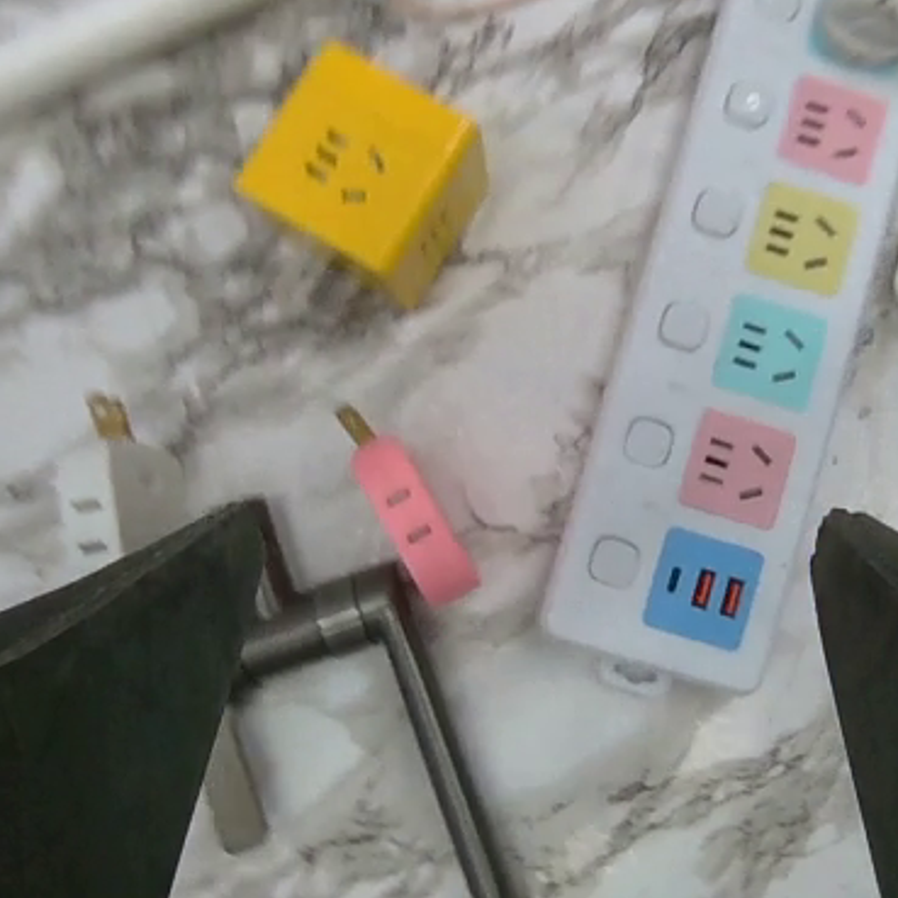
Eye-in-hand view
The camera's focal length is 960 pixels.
From the plug @ (431, 551) to the socket @ (706, 577): what is the 3D move in camera-relative left/right, up/down and forward/back? Measure in centimetres. right: 8.7; down: 1.4; forward: 3.6
In this gripper camera view, is the socket @ (706, 577) too wide to fit between fingers that open to 2 cm? True or false? True.
